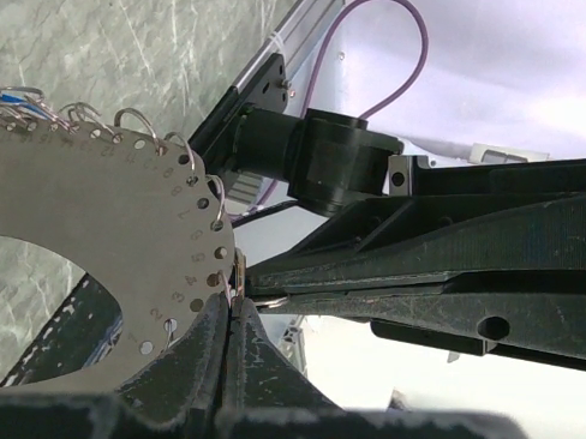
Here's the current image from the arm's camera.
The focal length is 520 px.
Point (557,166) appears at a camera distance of 17.9 centimetres.
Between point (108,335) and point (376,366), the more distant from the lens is point (376,366).
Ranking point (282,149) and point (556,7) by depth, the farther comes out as point (556,7).
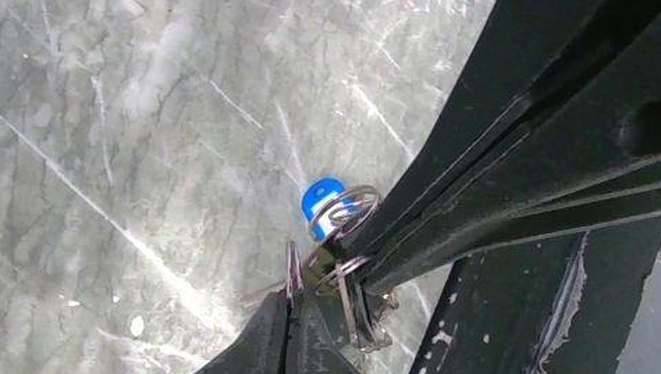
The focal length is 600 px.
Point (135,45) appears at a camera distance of 26.7 centimetres.
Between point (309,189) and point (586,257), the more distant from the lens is point (586,257).
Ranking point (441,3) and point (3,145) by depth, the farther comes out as point (441,3).
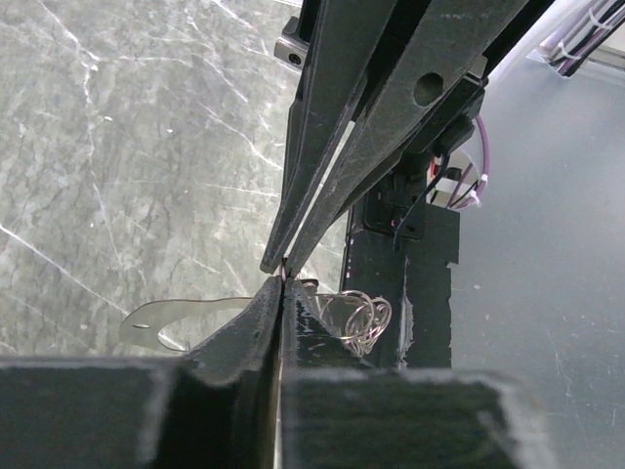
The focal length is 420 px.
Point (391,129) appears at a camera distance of 12.8 centimetres.
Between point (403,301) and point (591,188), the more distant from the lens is point (591,188).
